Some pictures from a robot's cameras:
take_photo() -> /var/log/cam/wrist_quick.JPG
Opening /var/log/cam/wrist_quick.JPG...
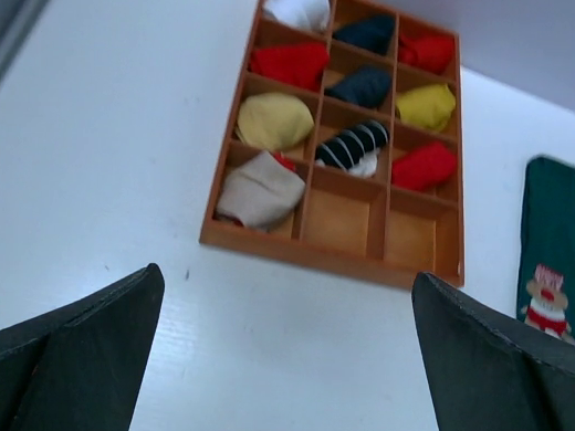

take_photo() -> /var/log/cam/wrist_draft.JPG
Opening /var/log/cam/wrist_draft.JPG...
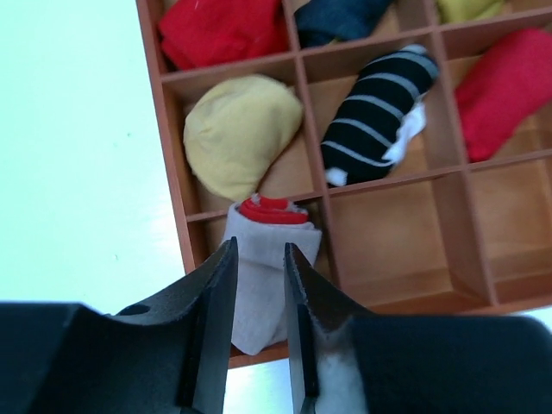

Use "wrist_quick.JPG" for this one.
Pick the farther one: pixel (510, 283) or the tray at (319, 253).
pixel (510, 283)
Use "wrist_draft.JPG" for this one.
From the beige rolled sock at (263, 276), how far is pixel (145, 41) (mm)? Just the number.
154
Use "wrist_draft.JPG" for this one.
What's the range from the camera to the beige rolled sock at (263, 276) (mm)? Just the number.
188
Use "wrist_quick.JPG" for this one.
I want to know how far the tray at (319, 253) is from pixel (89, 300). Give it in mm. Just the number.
301
